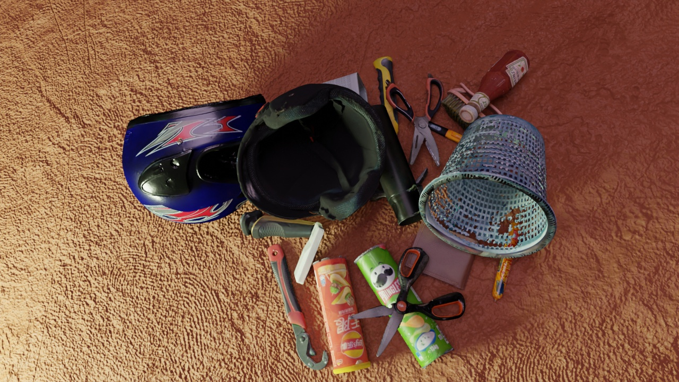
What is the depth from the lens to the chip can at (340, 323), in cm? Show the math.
Opposite edges: (328, 258), (351, 371)
True span parallel to the image plane: about 22.6 cm
Apparent span = sqrt((351 - 328)^2 + (371 - 258)^2) = 115 px
Focal length: about 490 px
Distance = focal length * true span / apparent span = 490 * 22.6 / 115 = 96.3 cm
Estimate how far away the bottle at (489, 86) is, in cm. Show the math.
Opposite edges: (460, 119), (526, 55)
True span parallel to the image plane: about 18.1 cm
Apparent span = sqrt((526 - 460)^2 + (119 - 55)^2) = 92 px
Distance = focal length * true span / apparent span = 490 * 18.1 / 92 = 96.4 cm
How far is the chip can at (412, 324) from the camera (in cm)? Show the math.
Opposite edges: (366, 250), (437, 358)
True span parallel to the image plane: about 24.5 cm
Apparent span = sqrt((437 - 366)^2 + (358 - 250)^2) = 129 px
Distance = focal length * true span / apparent span = 490 * 24.5 / 129 = 93.1 cm
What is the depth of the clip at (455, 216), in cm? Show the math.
Opposite edges: (453, 206), (453, 229)
True span parallel to the image plane: about 4.6 cm
Apparent span = 229 - 206 = 23 px
Distance = focal length * true span / apparent span = 490 * 4.6 / 23 = 98.0 cm
